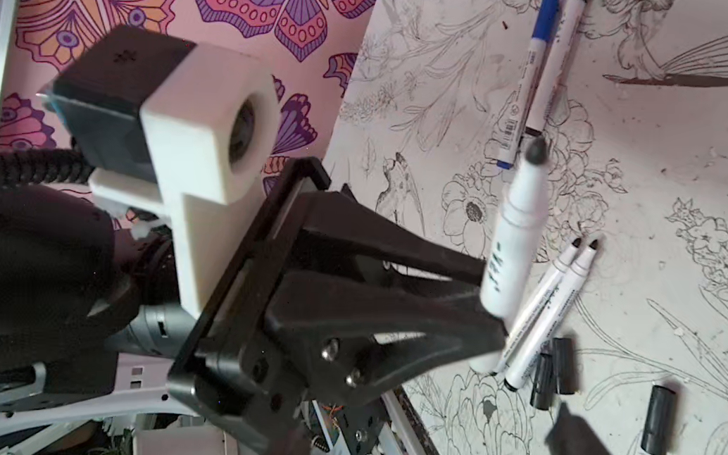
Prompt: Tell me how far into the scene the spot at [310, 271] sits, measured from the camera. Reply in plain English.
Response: Approximately 17.6 centimeters.

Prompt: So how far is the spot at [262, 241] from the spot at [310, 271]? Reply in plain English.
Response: roughly 2.6 centimeters

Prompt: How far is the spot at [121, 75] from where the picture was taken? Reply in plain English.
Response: The camera is 12.3 centimeters from the spot at [121, 75].

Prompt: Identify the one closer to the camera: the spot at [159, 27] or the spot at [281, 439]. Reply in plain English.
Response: It looks like the spot at [281, 439] is nearer.

